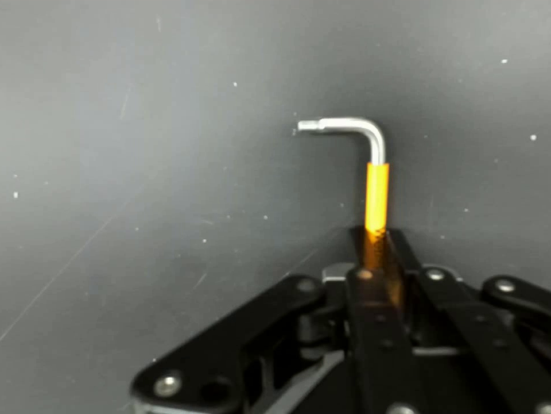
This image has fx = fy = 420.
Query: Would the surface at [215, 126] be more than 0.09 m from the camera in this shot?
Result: yes
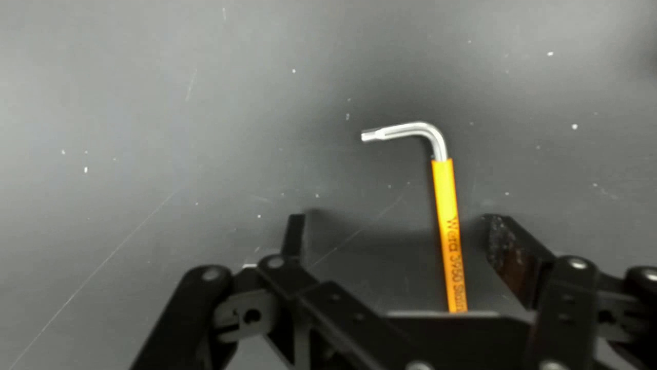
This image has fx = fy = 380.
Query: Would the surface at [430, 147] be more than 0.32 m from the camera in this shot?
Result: no
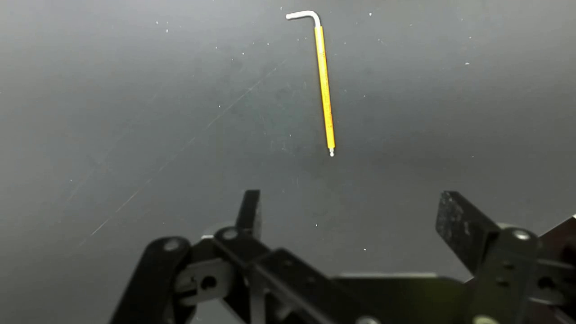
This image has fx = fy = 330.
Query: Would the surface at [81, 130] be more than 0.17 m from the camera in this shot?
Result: yes
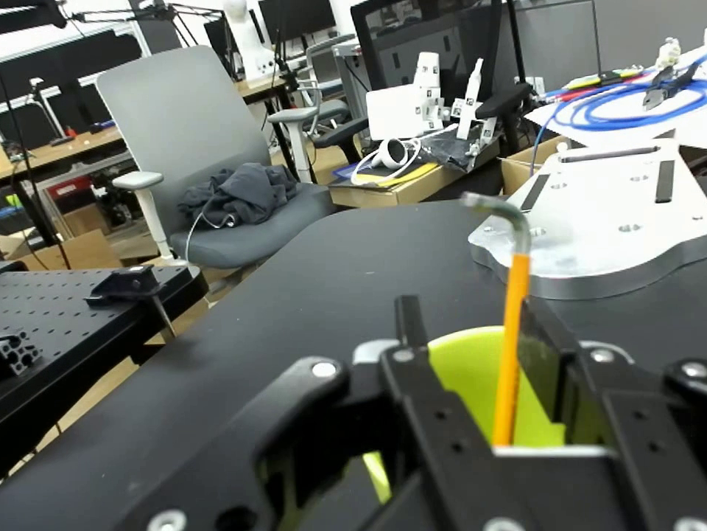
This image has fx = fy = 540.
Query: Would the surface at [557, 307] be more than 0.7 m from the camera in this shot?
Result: no
